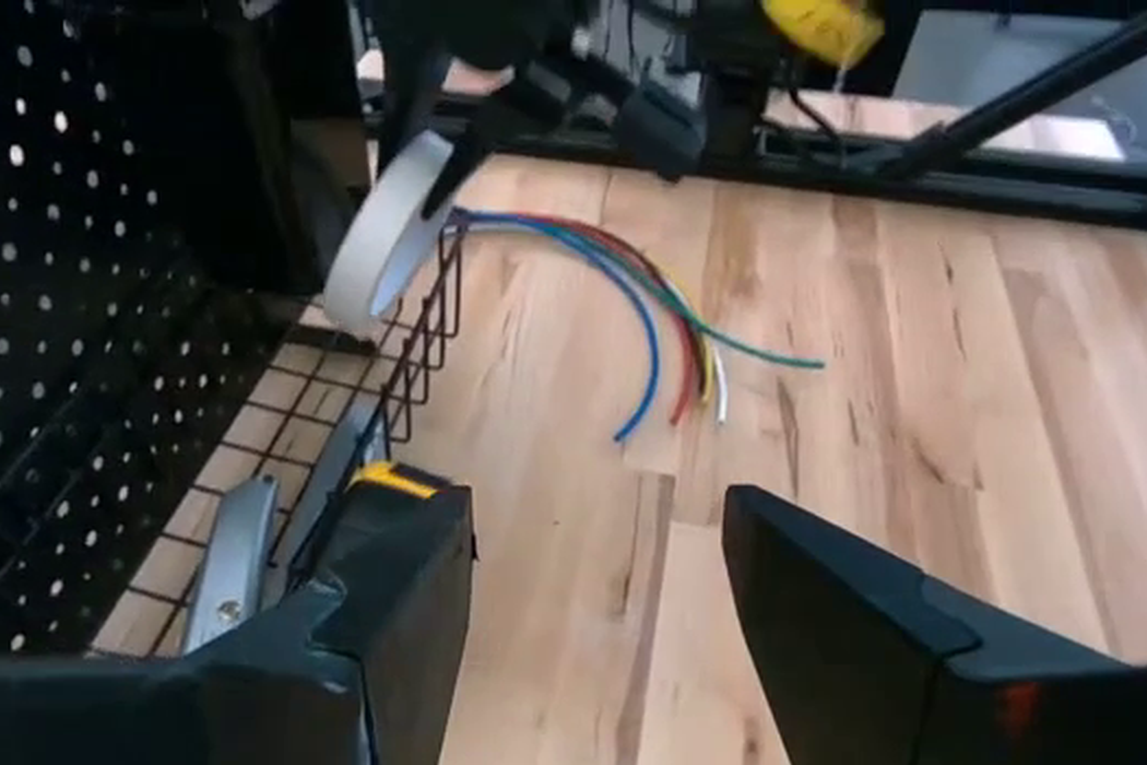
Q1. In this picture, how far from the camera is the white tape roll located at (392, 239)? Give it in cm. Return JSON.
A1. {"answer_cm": 29.2}

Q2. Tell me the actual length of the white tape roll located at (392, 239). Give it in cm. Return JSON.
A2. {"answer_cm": 8.9}

